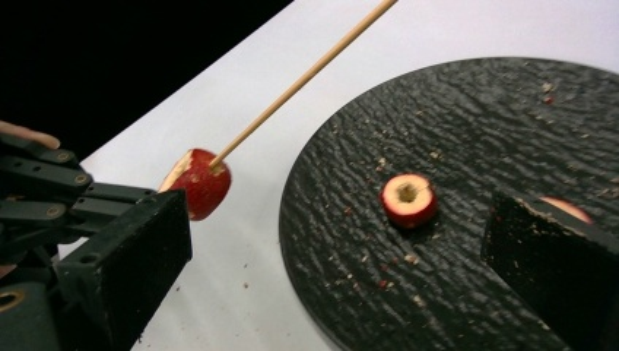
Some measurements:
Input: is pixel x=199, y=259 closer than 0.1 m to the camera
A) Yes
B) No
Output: B) No
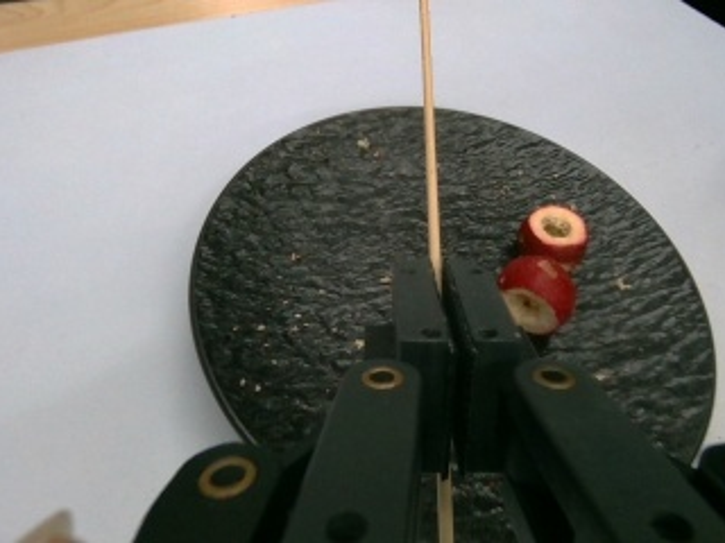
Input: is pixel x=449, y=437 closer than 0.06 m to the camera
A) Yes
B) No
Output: B) No
